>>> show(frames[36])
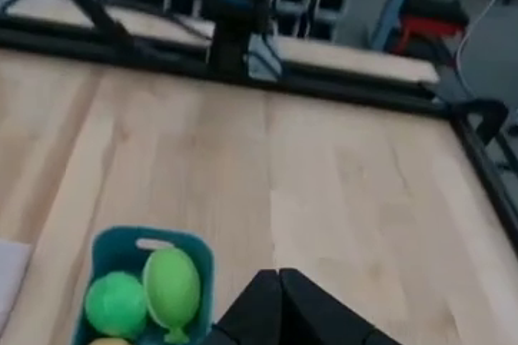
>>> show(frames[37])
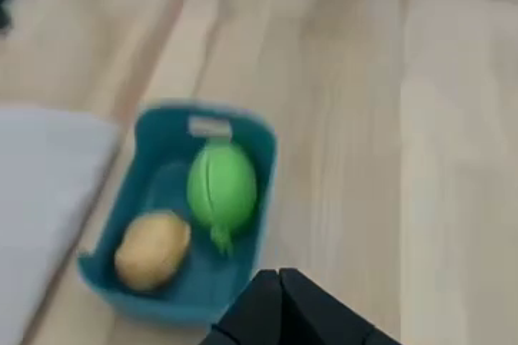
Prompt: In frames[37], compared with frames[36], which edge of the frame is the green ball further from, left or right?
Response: left

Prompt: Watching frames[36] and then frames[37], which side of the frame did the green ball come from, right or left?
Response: left

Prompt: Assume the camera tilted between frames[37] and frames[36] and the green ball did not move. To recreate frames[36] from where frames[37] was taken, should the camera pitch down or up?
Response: up

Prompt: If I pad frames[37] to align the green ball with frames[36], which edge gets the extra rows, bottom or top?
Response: top

